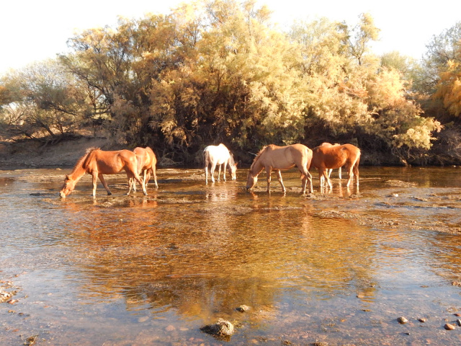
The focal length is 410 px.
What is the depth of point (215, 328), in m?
3.738
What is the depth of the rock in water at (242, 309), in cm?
422.3
